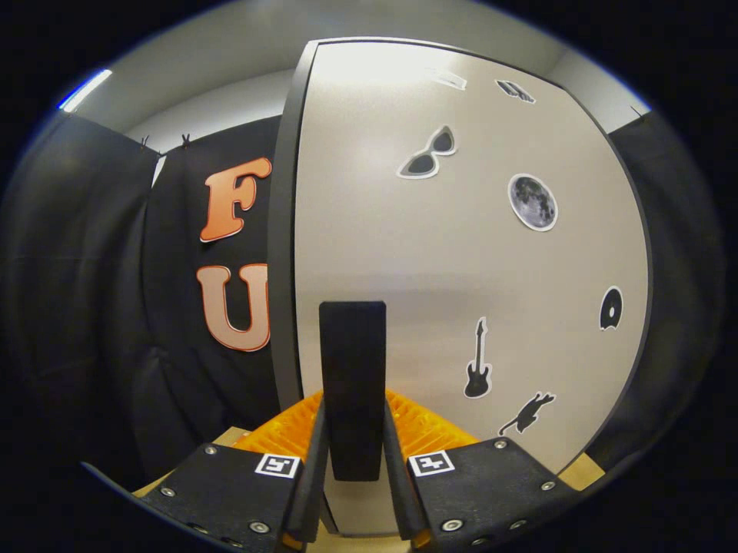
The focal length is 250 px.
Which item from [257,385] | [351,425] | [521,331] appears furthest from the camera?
[257,385]

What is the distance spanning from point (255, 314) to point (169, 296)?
35.8cm

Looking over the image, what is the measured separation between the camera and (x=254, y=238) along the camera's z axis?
0.652 m

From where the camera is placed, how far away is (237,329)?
2.078 ft

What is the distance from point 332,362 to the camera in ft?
0.350

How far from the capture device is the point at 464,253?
17.0 cm

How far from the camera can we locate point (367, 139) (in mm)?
179

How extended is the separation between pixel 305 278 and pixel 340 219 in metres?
0.056

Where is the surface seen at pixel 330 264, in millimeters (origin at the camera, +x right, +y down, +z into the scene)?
(-27, -10, 177)

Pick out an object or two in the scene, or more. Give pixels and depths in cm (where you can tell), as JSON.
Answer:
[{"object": "moon", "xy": [533, 202]}, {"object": "cat", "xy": [527, 413]}, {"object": "disc", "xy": [611, 309]}, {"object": "strip light", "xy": [84, 90]}, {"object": "guitar", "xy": [478, 361]}, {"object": "shoe cabinet door", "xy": [452, 269], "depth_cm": 16.9}]

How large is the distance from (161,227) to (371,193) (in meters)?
0.886

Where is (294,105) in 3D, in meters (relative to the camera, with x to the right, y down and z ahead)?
(-0.070, -0.198, 0.187)

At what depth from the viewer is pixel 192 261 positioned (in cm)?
66.1

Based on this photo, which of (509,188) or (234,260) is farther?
(234,260)

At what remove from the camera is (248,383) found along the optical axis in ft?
2.087

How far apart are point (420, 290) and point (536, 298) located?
94mm

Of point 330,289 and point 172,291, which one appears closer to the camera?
point 330,289

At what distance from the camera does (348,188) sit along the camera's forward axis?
0.589 ft
